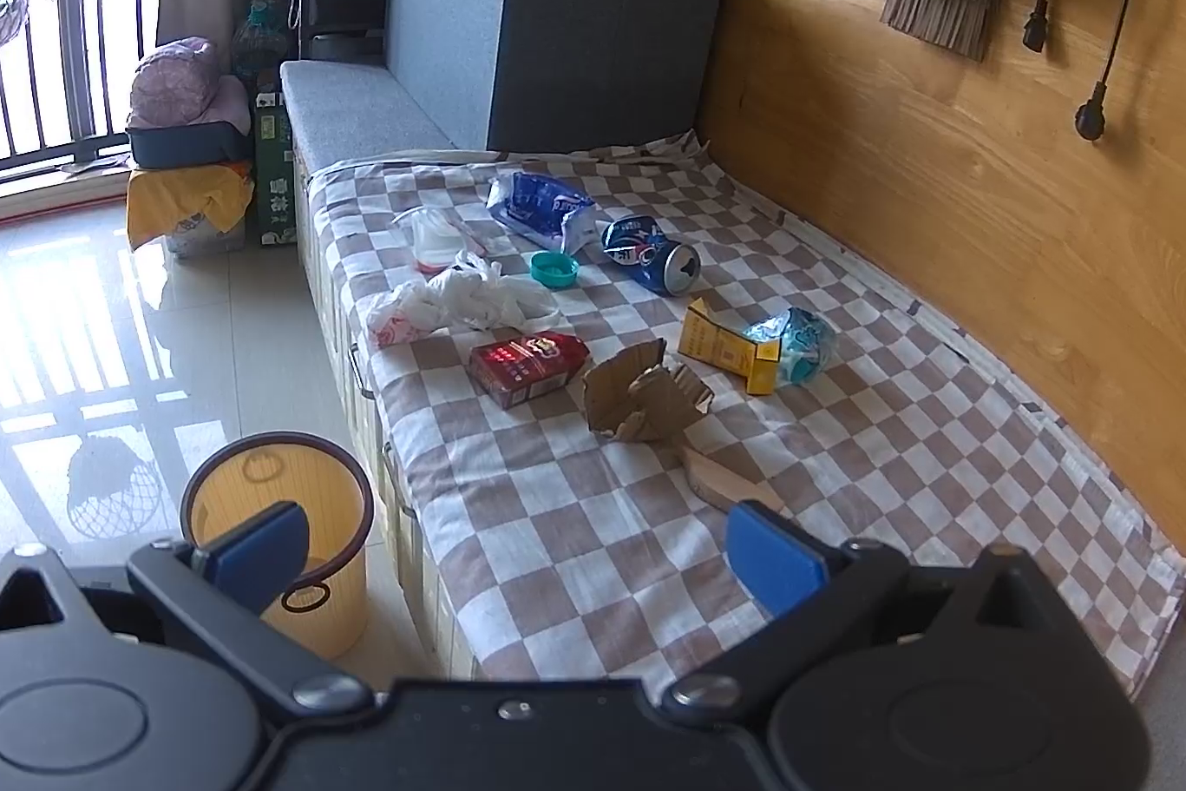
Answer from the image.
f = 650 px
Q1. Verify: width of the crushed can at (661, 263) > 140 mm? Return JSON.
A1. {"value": false}

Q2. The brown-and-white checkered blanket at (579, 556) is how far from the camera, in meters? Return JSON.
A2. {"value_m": 0.392}

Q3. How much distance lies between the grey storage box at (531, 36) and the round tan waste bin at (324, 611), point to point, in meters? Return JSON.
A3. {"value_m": 0.772}

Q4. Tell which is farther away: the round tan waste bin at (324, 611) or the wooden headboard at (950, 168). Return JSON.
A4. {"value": "round tan waste bin"}

